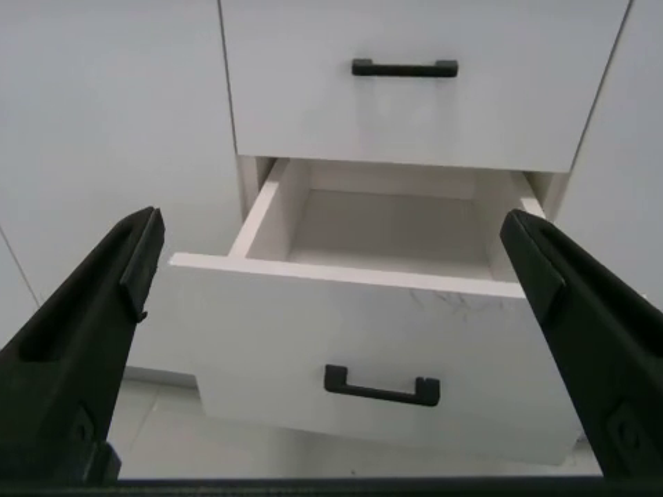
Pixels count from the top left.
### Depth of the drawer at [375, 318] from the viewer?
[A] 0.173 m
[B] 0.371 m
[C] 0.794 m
[B] 0.371 m

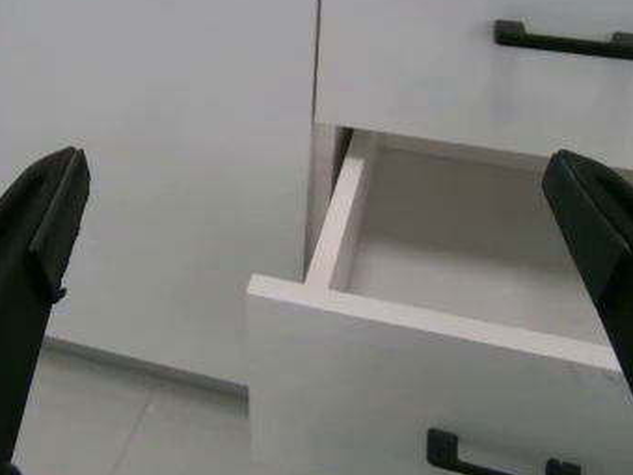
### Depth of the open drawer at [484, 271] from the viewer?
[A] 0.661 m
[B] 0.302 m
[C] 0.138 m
[A] 0.661 m

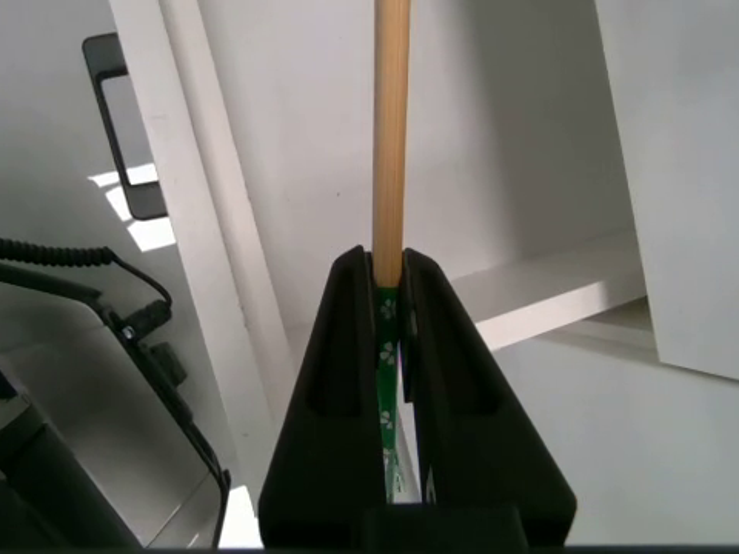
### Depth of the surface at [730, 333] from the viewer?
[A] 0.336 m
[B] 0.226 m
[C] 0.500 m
[B] 0.226 m

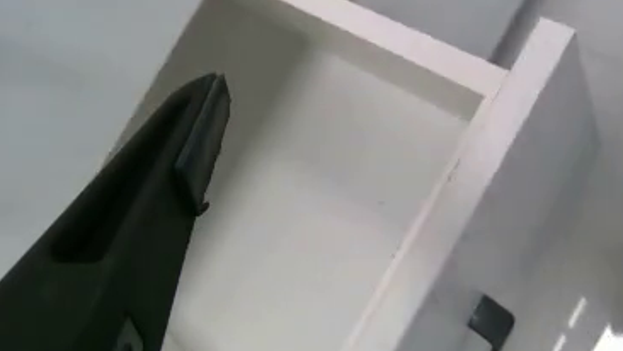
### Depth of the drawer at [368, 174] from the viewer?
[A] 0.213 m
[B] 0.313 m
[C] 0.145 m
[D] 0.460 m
[D] 0.460 m

